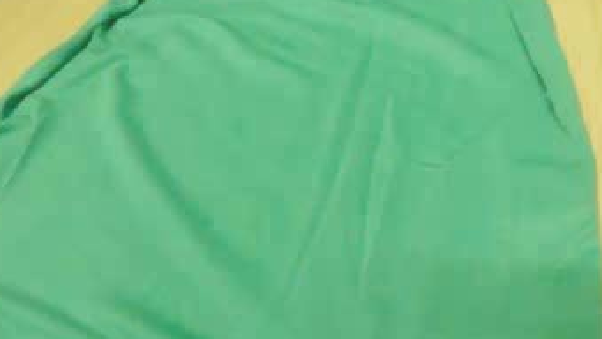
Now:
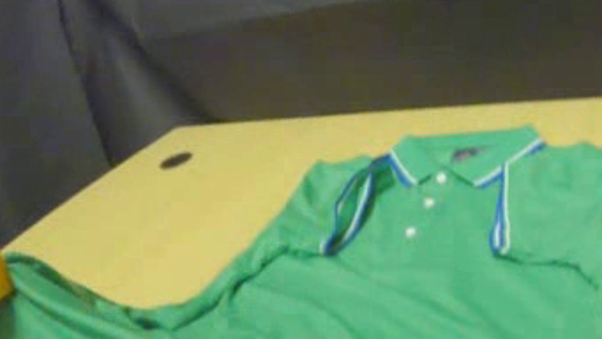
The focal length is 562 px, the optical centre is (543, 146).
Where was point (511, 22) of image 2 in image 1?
out of view
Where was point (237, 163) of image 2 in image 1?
out of view
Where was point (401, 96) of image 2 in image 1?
out of view
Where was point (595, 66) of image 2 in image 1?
out of view
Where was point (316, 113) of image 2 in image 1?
out of view
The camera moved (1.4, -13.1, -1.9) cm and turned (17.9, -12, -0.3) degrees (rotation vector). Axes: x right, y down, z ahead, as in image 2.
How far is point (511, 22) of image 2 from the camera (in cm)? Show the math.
Match in image 1: out of view, so can't triangulate
Depth by eye ≈ 67.4 cm
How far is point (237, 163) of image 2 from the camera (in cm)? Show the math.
Match in image 1: out of view, so can't triangulate
Depth by eye ≈ 67.4 cm
